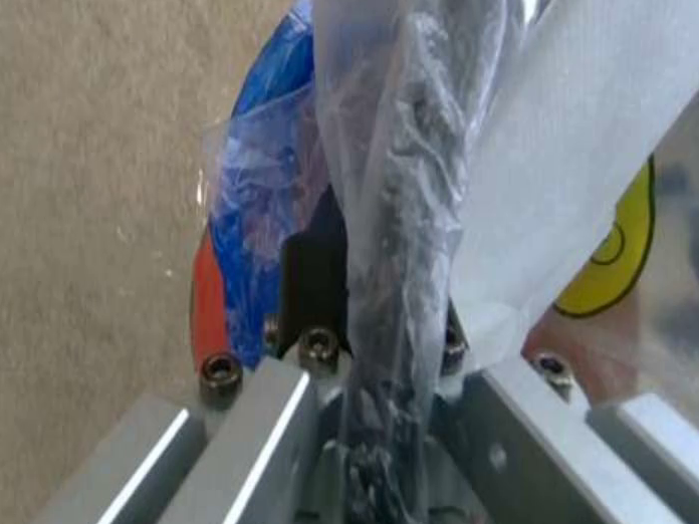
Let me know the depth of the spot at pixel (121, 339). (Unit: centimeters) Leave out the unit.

39.4

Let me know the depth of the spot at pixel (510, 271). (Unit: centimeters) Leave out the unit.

16.1

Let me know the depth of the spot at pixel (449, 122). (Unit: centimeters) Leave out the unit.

9.2

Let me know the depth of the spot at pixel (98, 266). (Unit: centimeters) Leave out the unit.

39.2

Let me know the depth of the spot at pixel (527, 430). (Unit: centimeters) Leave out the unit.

7.7

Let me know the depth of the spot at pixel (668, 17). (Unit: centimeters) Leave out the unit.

12.7

